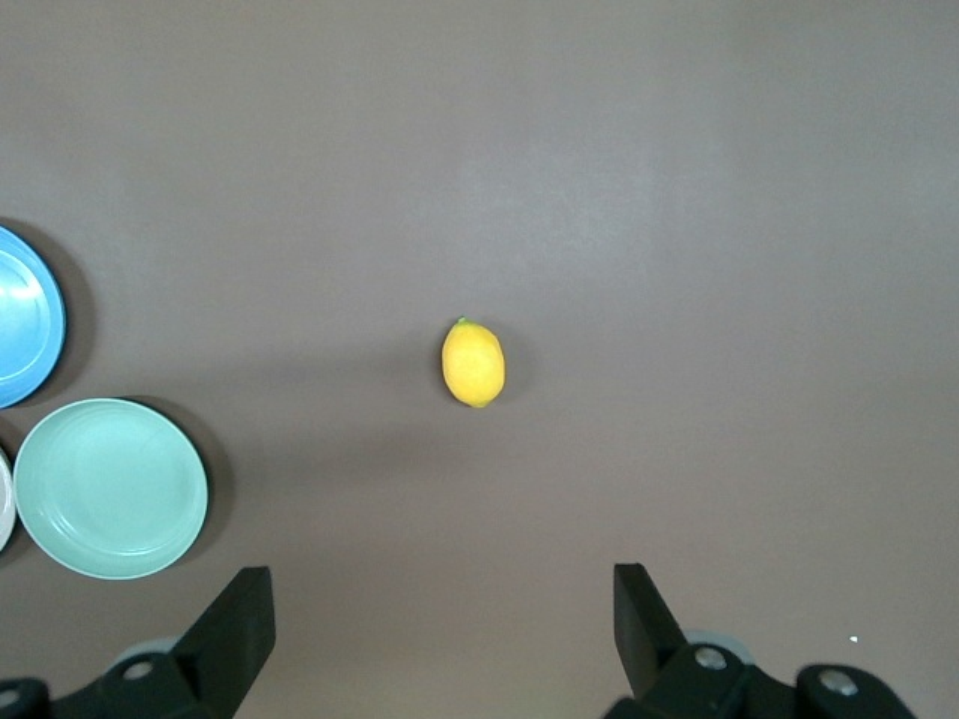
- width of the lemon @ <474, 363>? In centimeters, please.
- 5.9 cm
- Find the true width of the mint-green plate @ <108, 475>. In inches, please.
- 7.6 in
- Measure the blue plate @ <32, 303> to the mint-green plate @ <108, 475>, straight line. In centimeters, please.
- 19.1 cm
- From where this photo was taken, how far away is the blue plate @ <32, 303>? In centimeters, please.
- 57.5 cm
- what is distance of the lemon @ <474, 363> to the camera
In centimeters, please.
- 55.4 cm
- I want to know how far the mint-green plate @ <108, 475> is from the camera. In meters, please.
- 0.612 m
